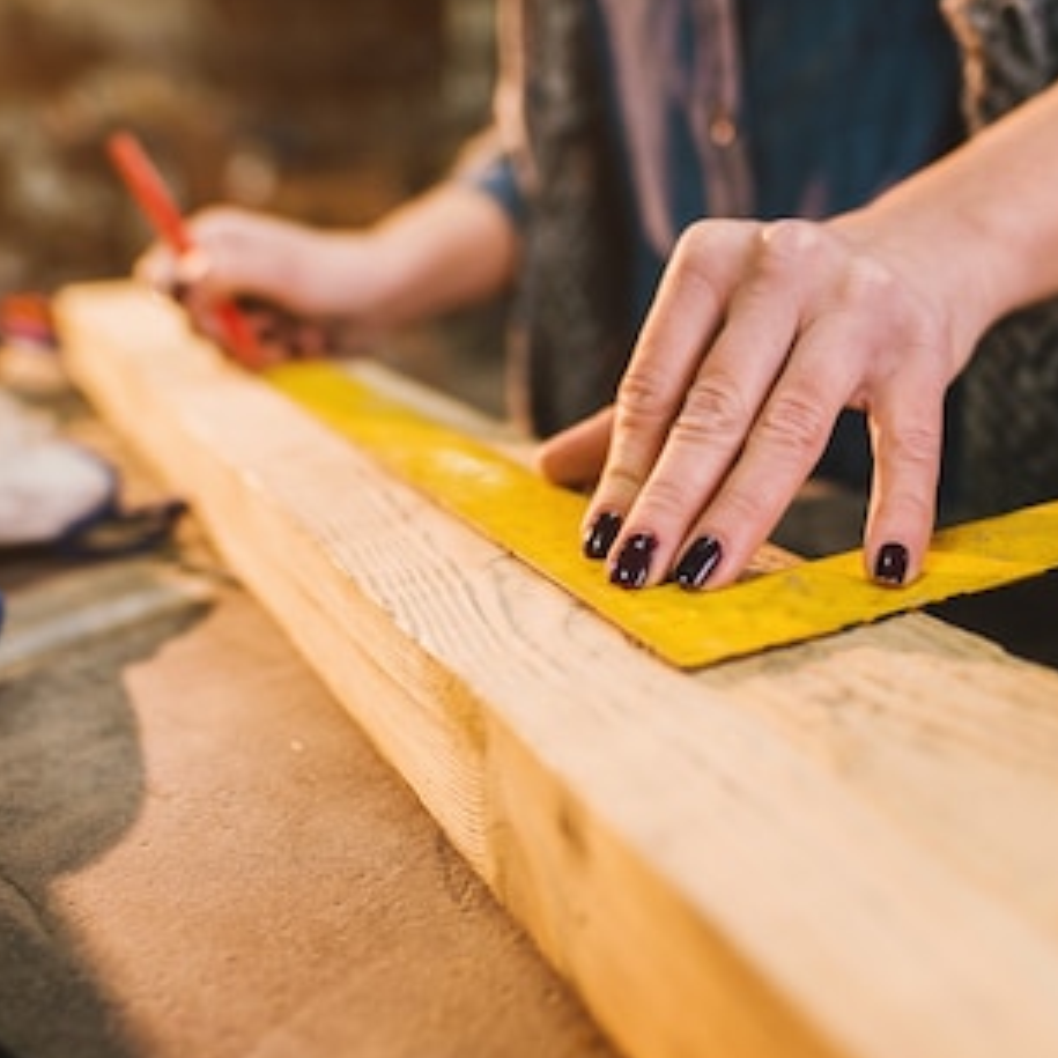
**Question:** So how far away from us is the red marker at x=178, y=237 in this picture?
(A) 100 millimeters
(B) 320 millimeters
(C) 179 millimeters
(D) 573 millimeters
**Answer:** (D)

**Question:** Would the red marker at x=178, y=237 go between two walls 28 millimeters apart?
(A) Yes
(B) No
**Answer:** (A)

